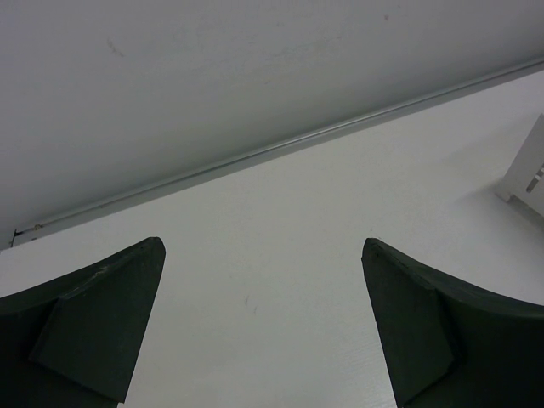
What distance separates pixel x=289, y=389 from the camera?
Somewhere near 33.1 centimeters.

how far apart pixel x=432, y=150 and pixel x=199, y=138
It comes to 37.0 centimeters.

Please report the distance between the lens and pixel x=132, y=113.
Its depth is about 49.3 centimeters.

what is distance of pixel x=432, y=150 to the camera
That's 50.1 centimeters.

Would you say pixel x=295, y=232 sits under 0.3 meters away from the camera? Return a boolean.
False

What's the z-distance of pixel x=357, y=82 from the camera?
Approximately 56.6 centimeters.

